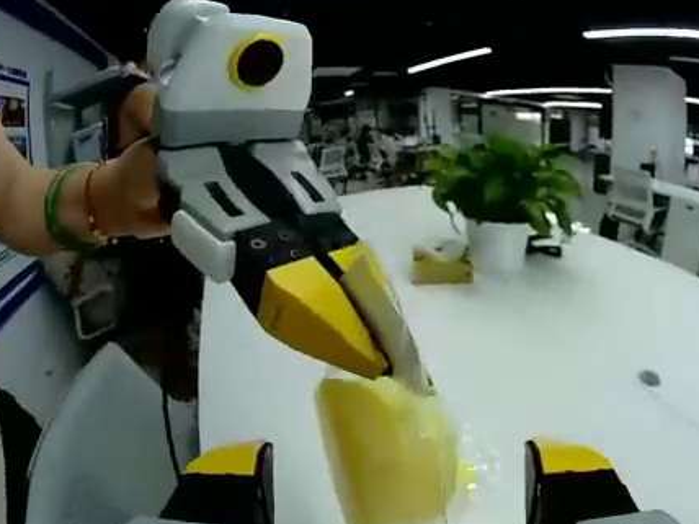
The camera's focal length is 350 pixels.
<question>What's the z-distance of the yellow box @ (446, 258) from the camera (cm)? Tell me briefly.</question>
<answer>Somewhere near 70.0 cm.</answer>
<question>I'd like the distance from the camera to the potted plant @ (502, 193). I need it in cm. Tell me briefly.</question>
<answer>The camera is 61.8 cm from the potted plant @ (502, 193).</answer>
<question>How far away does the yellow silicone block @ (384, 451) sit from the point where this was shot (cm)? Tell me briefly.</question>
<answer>Close to 10.8 cm.</answer>
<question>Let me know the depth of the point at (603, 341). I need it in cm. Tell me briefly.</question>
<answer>The depth is 44.9 cm.</answer>
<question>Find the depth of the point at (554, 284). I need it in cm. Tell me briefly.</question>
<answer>Around 65.9 cm.</answer>
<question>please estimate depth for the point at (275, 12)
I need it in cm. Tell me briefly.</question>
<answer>About 329.6 cm from the camera.</answer>
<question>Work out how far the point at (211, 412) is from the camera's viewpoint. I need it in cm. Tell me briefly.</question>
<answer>About 42.5 cm from the camera.</answer>
